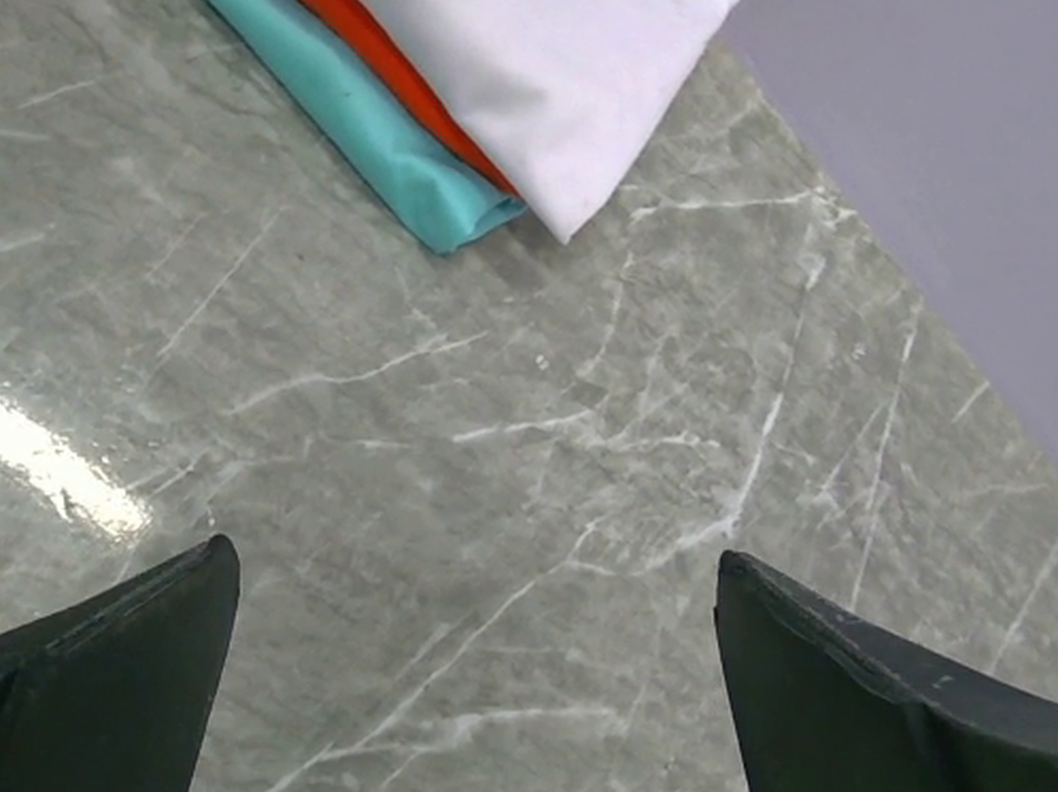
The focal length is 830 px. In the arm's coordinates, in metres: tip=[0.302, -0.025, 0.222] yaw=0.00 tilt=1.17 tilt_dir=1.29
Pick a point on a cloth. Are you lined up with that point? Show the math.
Cloth: at (440, 198)
Spot straight below the gripper: (203, 603)
Error right in the image ≈ 0.078 m
Error up in the image ≈ 0.178 m
Image right, in the arm's axes = (cos(yaw), sin(yaw)) = (cos(0.00), sin(0.00)) = (1.000, 0.000)
Image up, in the arm's axes = (-sin(yaw), cos(yaw)) = (0.000, 1.000)
Move = error right * image right + error up * image up = 0.078 * (1.000, 0.000) + 0.178 * (0.000, 1.000) = (0.078, 0.178) m
New position = tip + move = (0.302, -0.025) + (0.078, 0.178) = (0.380, 0.153) m
Length of the move = sqrt(0.078^2 + 0.178^2) = 0.194 m
Lined up (within 0.02 m)? 0.194 >= 0.02, so no
